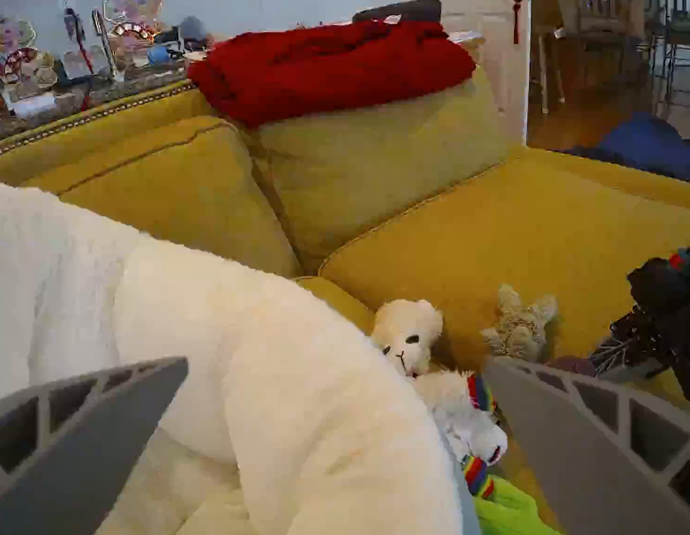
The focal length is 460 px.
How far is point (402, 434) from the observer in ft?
0.74

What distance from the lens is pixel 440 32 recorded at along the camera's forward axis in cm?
96.3

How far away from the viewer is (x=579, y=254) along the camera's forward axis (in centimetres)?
64.8

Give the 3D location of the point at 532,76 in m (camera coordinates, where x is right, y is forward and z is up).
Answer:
(1.379, 3.160, 1.379)

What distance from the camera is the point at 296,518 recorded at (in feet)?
0.74

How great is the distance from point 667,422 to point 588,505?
2.0 centimetres

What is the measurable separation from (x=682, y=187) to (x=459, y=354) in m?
0.68

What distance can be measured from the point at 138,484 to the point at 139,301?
0.14m

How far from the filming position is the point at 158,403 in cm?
9.8

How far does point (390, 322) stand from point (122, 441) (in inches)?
16.16

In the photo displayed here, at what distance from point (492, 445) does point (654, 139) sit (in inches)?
114.41

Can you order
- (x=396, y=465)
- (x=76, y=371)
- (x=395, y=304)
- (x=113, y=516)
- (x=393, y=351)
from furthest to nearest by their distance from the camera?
(x=395, y=304), (x=393, y=351), (x=76, y=371), (x=113, y=516), (x=396, y=465)

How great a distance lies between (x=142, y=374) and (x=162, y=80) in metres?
1.59

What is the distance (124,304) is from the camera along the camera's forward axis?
31.9 centimetres

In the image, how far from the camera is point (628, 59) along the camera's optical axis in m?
3.35

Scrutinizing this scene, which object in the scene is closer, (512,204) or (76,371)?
(76,371)

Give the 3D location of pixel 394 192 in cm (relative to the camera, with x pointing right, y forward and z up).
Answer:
(9.4, 83.2, 13.6)

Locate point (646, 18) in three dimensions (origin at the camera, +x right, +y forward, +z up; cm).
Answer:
(210.2, 278.1, 169.6)

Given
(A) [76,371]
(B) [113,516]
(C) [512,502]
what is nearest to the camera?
(B) [113,516]

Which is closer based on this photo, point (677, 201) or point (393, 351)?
point (393, 351)

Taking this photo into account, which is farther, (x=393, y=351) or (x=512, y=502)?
(x=393, y=351)

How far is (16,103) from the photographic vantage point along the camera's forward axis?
3.966 ft

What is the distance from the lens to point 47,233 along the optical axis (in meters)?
0.30
